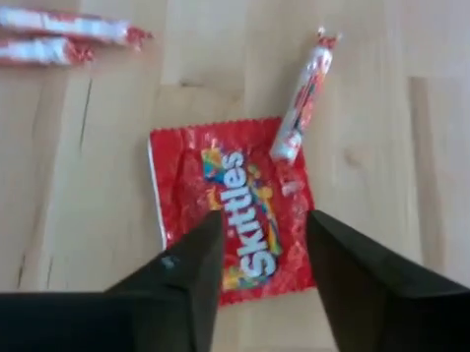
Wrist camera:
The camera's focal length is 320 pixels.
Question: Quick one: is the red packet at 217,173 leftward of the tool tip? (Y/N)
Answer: Y

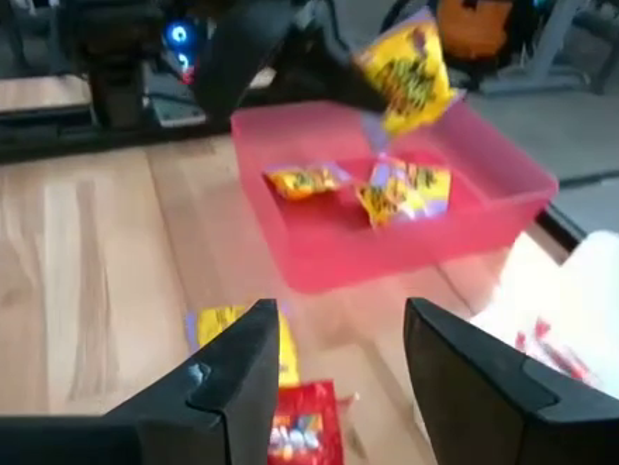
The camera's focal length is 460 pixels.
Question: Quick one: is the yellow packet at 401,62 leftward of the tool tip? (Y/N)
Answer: N

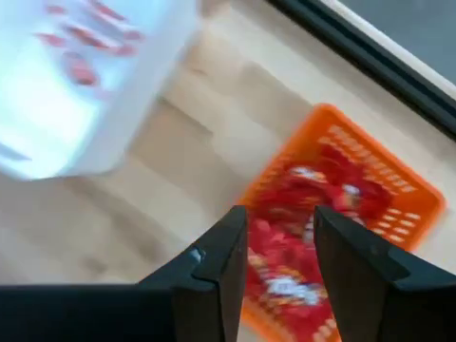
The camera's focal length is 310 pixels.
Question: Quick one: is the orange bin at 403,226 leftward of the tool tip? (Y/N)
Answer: N

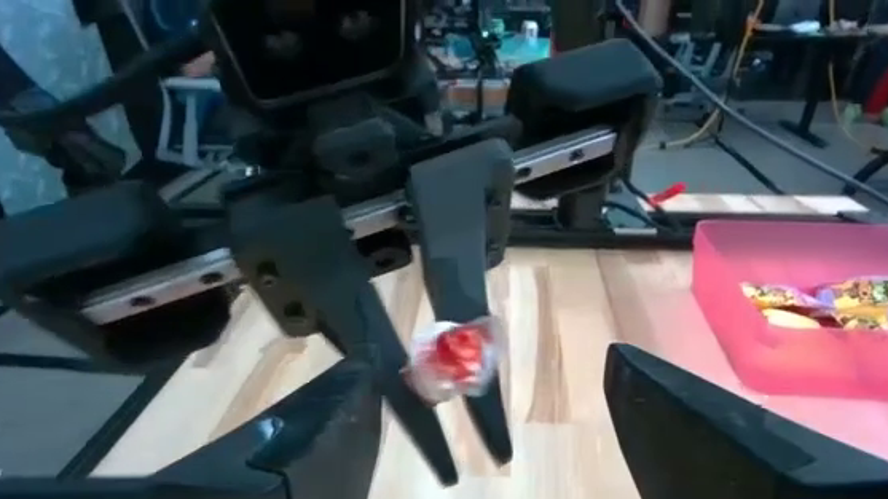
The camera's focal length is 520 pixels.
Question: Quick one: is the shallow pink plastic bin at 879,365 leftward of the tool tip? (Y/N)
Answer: N

